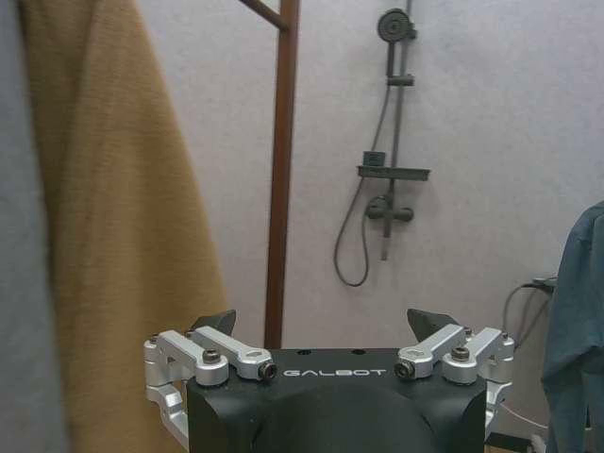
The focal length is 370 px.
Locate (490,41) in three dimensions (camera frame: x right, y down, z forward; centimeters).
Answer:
(72.8, -74.5, 143.5)

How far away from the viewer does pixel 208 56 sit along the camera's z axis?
173.6 cm

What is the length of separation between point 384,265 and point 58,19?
59.51 inches

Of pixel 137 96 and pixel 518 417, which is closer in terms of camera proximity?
pixel 137 96

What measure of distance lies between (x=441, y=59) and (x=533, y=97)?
382 mm

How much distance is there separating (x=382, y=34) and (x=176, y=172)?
1.307 meters

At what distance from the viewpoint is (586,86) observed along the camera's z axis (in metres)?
1.372

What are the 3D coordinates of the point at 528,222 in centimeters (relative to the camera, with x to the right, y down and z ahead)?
(89.3, -3.9, 146.8)

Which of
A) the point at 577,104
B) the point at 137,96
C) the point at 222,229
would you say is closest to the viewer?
the point at 137,96

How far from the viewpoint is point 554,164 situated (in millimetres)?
1425

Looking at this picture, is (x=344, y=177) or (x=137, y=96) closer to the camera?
(x=137, y=96)

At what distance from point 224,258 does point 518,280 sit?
1292 millimetres

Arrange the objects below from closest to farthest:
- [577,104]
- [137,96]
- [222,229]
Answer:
[137,96] < [577,104] < [222,229]

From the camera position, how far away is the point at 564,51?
54.23 inches

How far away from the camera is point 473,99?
1.471 metres

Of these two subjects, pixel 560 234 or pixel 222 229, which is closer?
pixel 560 234

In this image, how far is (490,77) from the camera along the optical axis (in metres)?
1.448

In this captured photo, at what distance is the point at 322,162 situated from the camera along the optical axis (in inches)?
64.81

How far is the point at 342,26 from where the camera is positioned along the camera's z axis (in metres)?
1.567

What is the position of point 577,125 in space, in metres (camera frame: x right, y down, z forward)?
(1.035, -0.405, 1.392)

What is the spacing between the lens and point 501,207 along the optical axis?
4.877 ft

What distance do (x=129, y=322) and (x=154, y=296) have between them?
0.094 feet

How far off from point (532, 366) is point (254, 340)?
1202 millimetres
